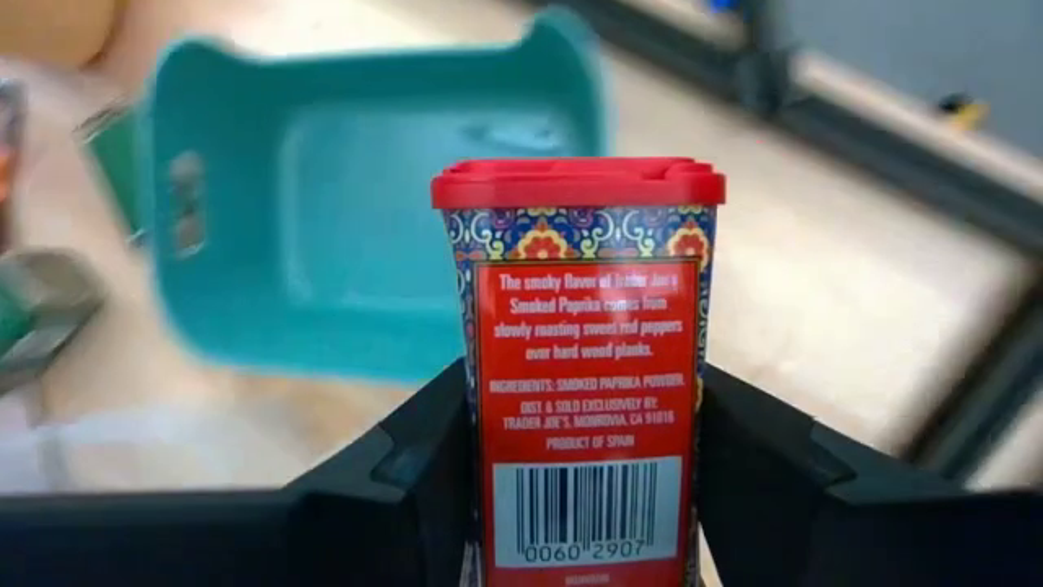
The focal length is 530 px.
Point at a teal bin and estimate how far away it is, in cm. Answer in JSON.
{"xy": [299, 145], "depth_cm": 30.3}
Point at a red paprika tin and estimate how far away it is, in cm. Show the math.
Position in the image: (580, 233)
Endpoints: (468, 372), (701, 372)
Size in pixels = 701 - 468 = 233 px
Real size: about 3.7 cm
Distance from the camera = focal length * real size / size in pixels = 530 * 3.7 / 233 = 8.4 cm
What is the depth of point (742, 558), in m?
0.075
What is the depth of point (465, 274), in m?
0.081
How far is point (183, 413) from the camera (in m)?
0.349
